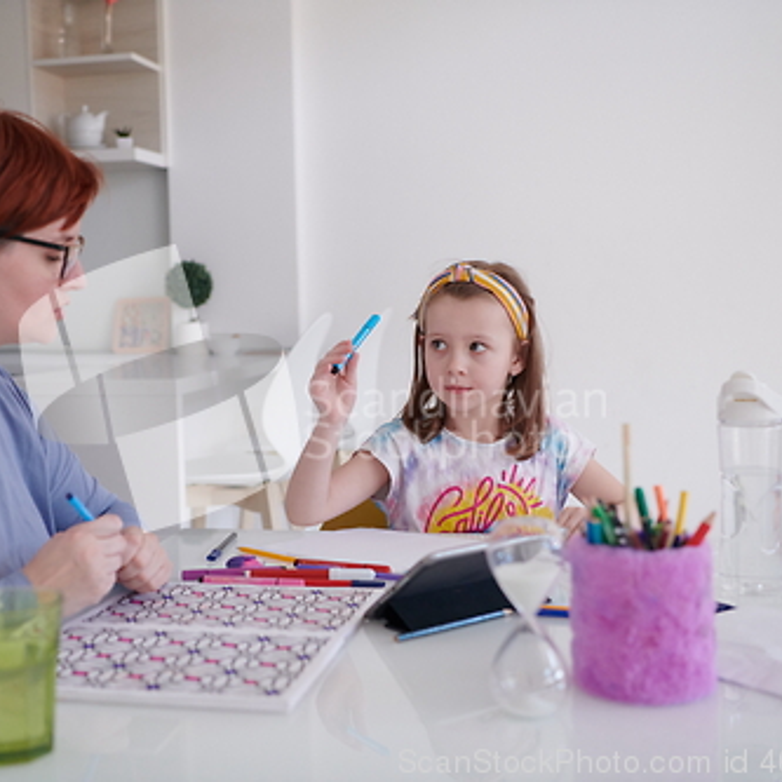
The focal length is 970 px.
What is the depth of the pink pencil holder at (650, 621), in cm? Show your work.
Endpoints: (641, 549), (642, 705)
Actual span: about 12.3 cm
Apparent span = sqrt((642 - 641)^2 + (705 - 549)^2) = 156 px
Distance = focal length * actual span / apparent span = 970 * 12.3 / 156 = 76.5 cm
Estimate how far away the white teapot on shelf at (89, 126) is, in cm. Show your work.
Endpoints: (86, 105), (86, 148)
Actual span: about 16.1 cm
Apparent span = 148 - 105 = 43 px
Distance = focal length * actual span / apparent span = 970 * 16.1 / 43 = 363.2 cm
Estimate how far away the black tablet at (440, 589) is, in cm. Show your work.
Endpoints: (368, 615), (499, 585)
Actual span: about 13.9 cm
Apparent span = sqrt((499 - 368)^2 + (615 - 585)^2) = 134 px
Distance = focal length * actual span / apparent span = 970 * 13.9 / 134 = 100.6 cm
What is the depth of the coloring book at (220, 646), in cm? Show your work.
Endpoints: (60, 642), (339, 650)
Actual span: about 26.8 cm
Apparent span = sqrt((339 - 60)^2 + (650 - 642)^2) = 279 px
Distance = focal length * actual span / apparent span = 970 * 26.8 / 279 = 93.2 cm
